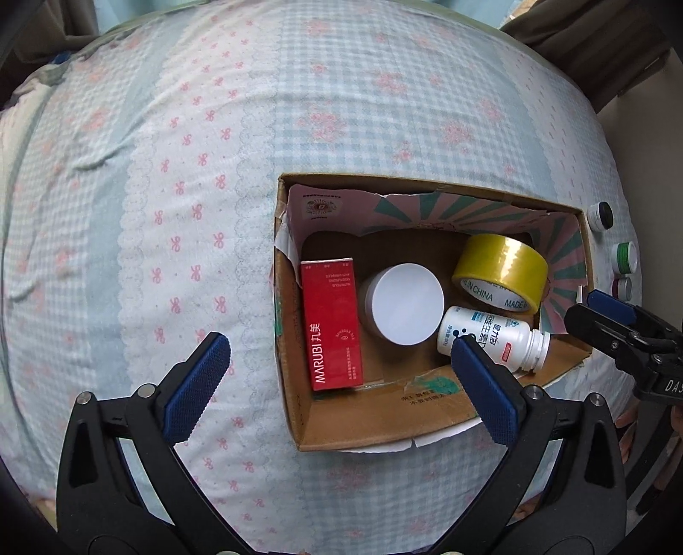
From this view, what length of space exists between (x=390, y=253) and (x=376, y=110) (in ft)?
0.569

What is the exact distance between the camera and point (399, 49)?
0.299m

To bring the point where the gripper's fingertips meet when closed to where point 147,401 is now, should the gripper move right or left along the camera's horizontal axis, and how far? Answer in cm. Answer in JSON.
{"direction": "left", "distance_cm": 6.2}

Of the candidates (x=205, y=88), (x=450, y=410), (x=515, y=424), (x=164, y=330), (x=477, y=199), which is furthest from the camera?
(x=205, y=88)

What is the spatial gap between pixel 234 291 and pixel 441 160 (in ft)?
0.875

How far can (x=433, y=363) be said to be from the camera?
247 millimetres

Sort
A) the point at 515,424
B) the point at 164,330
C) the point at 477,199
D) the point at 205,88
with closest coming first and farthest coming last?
the point at 515,424 < the point at 477,199 < the point at 164,330 < the point at 205,88

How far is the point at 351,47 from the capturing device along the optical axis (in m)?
0.286

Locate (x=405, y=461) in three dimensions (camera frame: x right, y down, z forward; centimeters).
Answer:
(7.0, 22.5, 22.7)

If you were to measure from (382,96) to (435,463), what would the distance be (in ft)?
1.485

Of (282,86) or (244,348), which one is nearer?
(244,348)

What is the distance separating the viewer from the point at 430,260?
258 mm

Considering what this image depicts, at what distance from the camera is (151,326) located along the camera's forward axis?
206 mm

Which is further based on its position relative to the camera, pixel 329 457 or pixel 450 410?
pixel 329 457

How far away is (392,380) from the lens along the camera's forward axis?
0.781 feet

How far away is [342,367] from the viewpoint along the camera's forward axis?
19.5cm

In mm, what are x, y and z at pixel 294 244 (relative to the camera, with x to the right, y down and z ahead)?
(-34, -12, 180)

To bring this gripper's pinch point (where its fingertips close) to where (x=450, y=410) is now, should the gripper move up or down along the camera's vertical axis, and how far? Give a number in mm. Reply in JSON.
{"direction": "down", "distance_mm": 75}

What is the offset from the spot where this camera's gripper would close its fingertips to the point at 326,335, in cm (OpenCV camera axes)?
(-1.2, 2.2, 6.6)

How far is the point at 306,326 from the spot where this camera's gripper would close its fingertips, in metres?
0.072

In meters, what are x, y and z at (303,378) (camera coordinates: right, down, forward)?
(-0.028, 0.083, 0.173)

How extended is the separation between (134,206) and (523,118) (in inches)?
22.82

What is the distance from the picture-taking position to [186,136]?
236 mm

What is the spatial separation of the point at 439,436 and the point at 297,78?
39.2 cm

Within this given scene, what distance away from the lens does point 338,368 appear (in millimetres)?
195

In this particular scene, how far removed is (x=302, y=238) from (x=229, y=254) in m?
0.073

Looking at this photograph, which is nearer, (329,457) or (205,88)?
(329,457)
